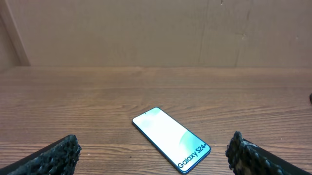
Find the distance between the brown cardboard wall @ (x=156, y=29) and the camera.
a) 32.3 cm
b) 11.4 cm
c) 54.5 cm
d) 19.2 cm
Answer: c
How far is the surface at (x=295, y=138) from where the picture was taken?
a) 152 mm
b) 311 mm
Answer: b
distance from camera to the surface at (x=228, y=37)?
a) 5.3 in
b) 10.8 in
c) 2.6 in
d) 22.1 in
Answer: d
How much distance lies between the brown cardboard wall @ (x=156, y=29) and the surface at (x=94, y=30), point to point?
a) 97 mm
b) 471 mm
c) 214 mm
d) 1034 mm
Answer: c
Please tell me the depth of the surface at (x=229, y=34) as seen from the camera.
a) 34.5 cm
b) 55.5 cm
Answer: b
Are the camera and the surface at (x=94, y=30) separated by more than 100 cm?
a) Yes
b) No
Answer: b
